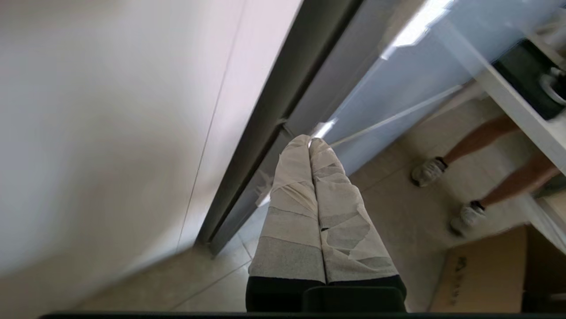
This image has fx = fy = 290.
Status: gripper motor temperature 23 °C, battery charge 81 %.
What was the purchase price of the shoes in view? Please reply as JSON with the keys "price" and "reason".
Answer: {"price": null, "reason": "The price cannot be determined from a photograph."}
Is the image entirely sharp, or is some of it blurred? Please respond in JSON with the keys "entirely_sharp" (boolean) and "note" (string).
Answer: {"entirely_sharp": false, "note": "Parts of the scene, particularly towards the right side, appear blurred."}
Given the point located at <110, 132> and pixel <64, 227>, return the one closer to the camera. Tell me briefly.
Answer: Looks like the point located at <110, 132>.
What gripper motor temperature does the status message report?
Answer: 23 °C
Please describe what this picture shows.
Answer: The picture shows a gripper with two pale, wrapped fingers pointing towards a tiled floor, with a large white panel on the left and a person's lower legs and a cardboard box on the right.
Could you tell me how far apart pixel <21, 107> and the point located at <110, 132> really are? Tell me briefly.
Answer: Around 8.3 cm, point to point.
